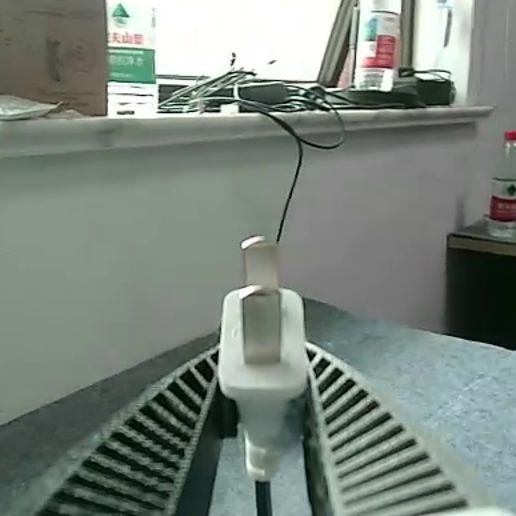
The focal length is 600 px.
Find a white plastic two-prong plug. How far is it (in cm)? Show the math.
Position in the image: (263, 366)
Opposite edges: (219, 359), (307, 359)
Size in pixels = 307 - 219 = 88 px
Actual size ≈ 1.7 cm
Depth = focal length * actual size / size in pixels = 600 * 1.7 / 88 = 11.6 cm
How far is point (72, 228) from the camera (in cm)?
56.1
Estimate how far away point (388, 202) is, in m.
1.043
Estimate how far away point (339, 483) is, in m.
0.087
